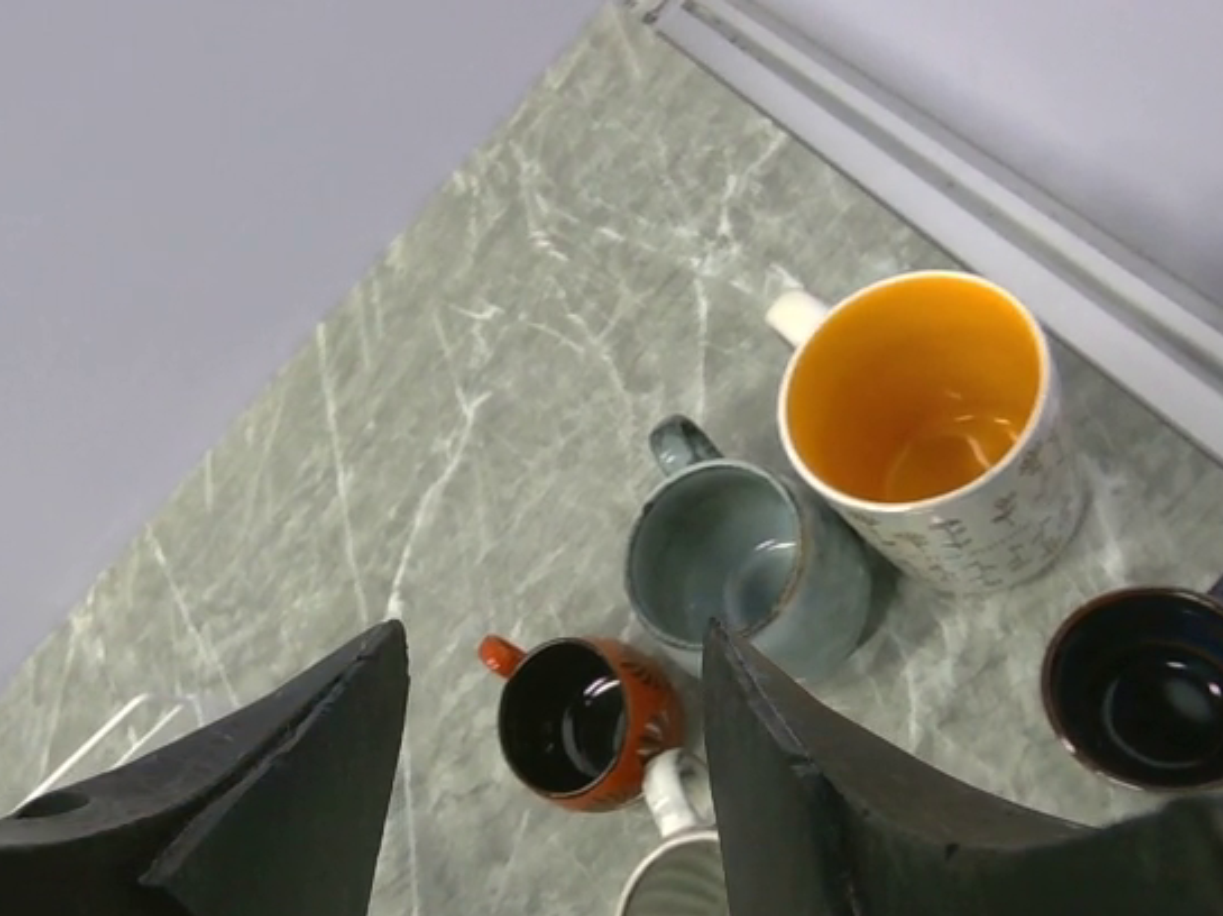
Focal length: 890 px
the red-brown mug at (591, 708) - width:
3.5 inches
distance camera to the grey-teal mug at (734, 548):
16.7 inches
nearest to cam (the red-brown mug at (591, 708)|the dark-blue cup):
the dark-blue cup
